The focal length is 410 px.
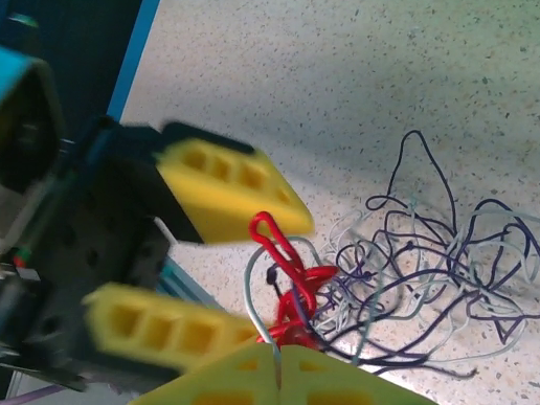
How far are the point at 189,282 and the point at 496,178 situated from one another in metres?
0.317

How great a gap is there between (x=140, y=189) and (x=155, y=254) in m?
0.034

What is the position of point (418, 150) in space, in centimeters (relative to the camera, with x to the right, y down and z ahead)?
(10.4, -3.7, 28.8)

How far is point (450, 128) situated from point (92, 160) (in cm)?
22.5

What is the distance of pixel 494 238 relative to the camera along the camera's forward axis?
0.243m

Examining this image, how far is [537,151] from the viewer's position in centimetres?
23.6

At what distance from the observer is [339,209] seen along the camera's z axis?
0.326 meters

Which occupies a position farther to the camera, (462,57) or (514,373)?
(462,57)

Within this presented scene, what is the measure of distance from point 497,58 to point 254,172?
19.8cm

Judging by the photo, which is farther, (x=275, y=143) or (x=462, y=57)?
(x=275, y=143)

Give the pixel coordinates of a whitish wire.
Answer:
(248,294)

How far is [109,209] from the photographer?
0.162 meters

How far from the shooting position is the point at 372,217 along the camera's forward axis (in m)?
0.304

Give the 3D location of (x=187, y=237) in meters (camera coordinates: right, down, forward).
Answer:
(-0.039, 0.016, 0.194)

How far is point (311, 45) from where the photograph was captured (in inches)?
14.98

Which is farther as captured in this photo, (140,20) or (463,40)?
(140,20)

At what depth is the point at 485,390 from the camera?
23.1 cm

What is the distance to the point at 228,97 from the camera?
455 millimetres
